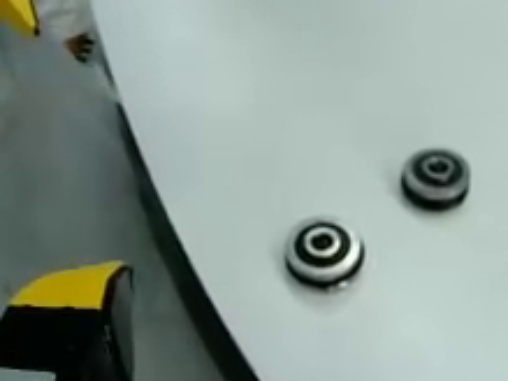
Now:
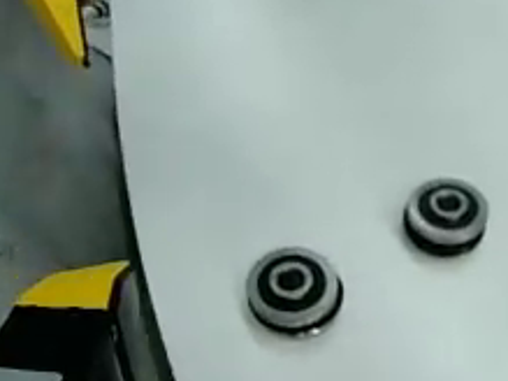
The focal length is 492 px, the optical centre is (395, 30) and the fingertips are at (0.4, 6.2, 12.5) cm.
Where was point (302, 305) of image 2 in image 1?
[333, 262]
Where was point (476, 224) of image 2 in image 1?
[462, 182]
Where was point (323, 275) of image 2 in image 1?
[347, 236]
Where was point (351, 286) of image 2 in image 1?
[369, 244]
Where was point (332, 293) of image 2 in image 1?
[356, 251]
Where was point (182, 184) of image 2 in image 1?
[203, 166]
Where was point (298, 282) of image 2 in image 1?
[327, 243]
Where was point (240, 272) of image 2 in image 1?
[276, 238]
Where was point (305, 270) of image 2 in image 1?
[332, 233]
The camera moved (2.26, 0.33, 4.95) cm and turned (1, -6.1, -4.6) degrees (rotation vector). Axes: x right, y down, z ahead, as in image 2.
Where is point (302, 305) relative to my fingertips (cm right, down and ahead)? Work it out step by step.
Same point in image 1: (333, 262)
Lens distortion: noticeable, but triangulation still works here
With the camera's turn undone = (333, 262) rotated by (-1, 6.1, 4.6) degrees = (367, 267)
Disparity in x = 367 - 302 = 65 px
Pixels from centre = 367 - 395 = -28 px
Depth = (focal length * move right - pixels from centre * move ahead) / disparity = (492 * 2.26 - (-28) * 4.95) / 65 = (1111.92 - (-138.6)) / 65 = 1250.52 / 65 = 19.2 cm
Right of the camera ≈ -4.1 cm
Down from the camera ≈ 12.2 cm
Offset = (right, down, depth) - fingertips = (-4.1, 12.2, 19.2) - (0.4, 6.2, 12.5) = (-4.5, 6.0, 6.7) cm
Between the fingers? no
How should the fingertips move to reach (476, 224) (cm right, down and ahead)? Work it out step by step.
Same point in image 1: (462, 182)
Lens distortion: too large to triangulate
Depth by eye ≈ 23.0 cm
Right of the camera ≈ 4.0 cm
Down from the camera ≈ 9.6 cm
Offset = (right, down, depth) - fingertips = (4.0, 9.6, 23.0) - (0.4, 6.2, 12.5) = (3.6, 3.4, 10.5) cm
Between the fingers? no
